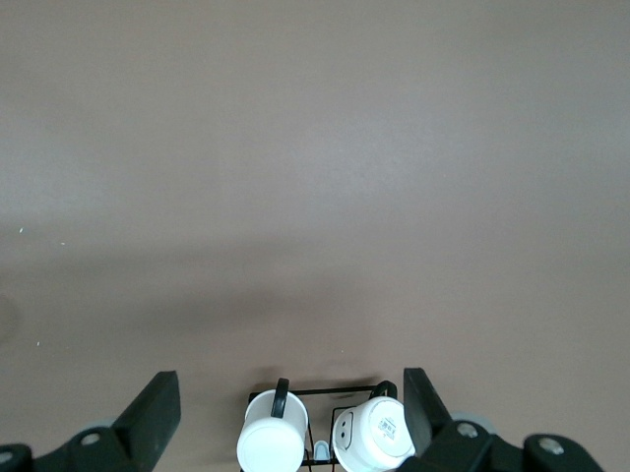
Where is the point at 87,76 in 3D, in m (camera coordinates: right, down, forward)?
(-0.353, -0.248, 0.578)

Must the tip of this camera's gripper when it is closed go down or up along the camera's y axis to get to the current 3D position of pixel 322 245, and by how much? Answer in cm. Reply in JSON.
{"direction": "up", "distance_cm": 4.7}

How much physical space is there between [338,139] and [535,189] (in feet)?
1.078

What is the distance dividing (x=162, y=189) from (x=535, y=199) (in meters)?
0.599

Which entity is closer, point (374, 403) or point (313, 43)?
point (374, 403)

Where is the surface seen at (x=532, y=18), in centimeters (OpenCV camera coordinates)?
(33.1, -33.9, 58.1)

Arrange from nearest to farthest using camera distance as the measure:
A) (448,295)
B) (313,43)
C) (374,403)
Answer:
(374,403) → (313,43) → (448,295)

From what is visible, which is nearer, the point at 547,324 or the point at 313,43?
the point at 313,43

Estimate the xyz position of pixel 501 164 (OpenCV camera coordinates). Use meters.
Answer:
(0.294, -0.117, 0.606)

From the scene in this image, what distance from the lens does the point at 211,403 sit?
0.642 m

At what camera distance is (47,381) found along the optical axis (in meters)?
0.632

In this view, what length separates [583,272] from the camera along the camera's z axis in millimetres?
629

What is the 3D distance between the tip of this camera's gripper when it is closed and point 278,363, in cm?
50.0

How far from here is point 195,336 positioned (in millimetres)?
629

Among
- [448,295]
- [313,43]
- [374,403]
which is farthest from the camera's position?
[448,295]

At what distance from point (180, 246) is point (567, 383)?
69.3 cm

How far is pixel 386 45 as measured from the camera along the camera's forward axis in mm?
582

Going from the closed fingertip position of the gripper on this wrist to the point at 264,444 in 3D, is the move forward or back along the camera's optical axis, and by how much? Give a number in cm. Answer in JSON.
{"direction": "forward", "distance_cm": 31.1}

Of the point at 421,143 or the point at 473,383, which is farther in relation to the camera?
the point at 473,383

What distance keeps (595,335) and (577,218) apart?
0.205 metres

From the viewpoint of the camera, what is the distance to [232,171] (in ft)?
1.967

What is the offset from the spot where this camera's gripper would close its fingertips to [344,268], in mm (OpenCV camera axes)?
(54, -9, 457)

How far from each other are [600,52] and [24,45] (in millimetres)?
885

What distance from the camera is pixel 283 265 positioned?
0.618 meters

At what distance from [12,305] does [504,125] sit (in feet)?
2.772

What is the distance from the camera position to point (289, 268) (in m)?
0.619

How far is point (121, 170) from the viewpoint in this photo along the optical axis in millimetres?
596
